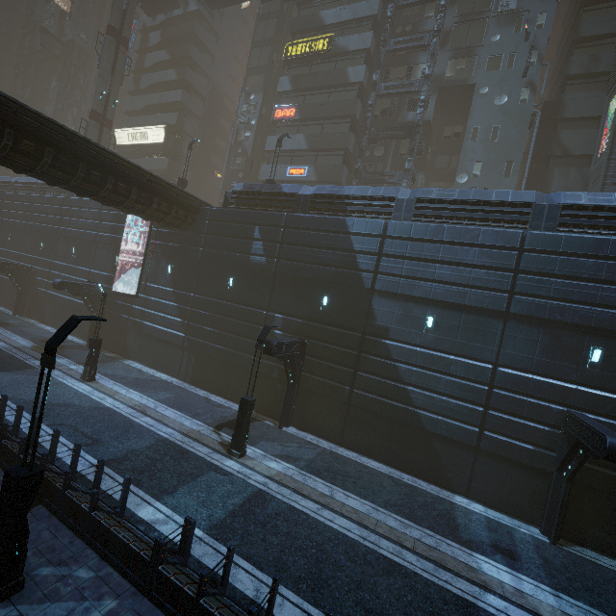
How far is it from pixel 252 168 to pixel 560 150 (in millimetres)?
28452

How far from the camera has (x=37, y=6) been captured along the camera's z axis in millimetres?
57625

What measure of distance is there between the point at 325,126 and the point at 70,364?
92.3ft

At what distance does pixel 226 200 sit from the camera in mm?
20828

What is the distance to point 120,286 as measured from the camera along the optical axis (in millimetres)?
24109

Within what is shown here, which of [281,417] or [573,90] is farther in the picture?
[573,90]

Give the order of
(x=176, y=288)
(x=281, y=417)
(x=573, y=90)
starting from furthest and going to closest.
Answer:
1. (x=573, y=90)
2. (x=176, y=288)
3. (x=281, y=417)

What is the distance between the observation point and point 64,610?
609cm

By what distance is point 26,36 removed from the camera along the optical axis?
6072cm

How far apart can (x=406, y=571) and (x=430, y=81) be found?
32.2 meters

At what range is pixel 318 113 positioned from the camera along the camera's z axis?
28.9 m

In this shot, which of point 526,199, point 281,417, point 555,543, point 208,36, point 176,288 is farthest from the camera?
point 208,36

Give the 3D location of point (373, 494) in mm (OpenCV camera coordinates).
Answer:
(2641, 7459, 12336)

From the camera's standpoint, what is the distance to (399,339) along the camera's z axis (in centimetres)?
1524

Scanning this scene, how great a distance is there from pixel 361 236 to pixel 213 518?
44.6 feet

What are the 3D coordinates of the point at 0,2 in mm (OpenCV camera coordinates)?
(-72012, -71562, 72125)

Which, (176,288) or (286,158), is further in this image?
(286,158)

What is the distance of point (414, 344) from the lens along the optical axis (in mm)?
15148

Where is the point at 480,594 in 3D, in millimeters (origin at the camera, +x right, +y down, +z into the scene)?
(4812, 7975, 8578)

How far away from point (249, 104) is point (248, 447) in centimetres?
3583

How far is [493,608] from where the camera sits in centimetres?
820

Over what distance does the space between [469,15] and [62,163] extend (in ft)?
111

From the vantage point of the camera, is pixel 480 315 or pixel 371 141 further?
pixel 371 141
